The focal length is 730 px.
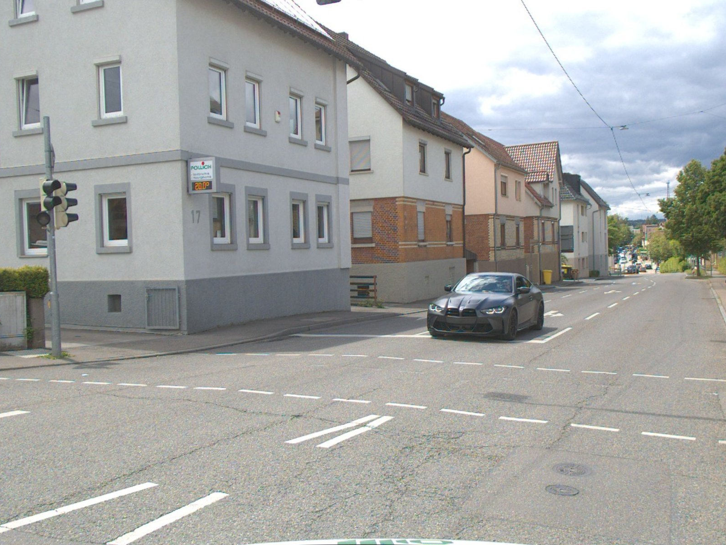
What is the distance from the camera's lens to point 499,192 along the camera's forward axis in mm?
45723

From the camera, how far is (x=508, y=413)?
7892mm

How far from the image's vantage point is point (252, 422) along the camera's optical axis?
23.8 ft

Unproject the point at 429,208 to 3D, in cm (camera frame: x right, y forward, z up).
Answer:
(310, 3402, 282)

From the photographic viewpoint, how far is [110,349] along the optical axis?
50.0ft

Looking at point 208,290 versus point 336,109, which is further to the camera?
point 336,109

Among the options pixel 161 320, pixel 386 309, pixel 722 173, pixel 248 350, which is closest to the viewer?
pixel 248 350

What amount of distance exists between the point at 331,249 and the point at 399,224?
7.02 m

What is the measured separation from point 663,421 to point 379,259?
24.3 metres

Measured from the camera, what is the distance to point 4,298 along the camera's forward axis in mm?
14255

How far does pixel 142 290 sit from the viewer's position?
1817 centimetres

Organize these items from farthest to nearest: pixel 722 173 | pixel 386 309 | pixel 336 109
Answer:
pixel 722 173 → pixel 386 309 → pixel 336 109

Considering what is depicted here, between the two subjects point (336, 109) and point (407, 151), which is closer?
point (336, 109)

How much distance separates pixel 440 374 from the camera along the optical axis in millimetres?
10674

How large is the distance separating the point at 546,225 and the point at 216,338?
47.4 meters

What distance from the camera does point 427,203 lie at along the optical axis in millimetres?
33787

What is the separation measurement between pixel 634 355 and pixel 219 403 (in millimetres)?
8014

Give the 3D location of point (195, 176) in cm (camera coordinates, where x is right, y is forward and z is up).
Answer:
(-406, 1768, 220)

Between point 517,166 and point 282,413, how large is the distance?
1835 inches

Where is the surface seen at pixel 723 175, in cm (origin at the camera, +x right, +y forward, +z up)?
(2212, 4519, 565)

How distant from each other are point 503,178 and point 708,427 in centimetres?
4125

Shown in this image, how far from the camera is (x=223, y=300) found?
18.9 m

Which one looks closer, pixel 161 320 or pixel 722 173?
pixel 161 320
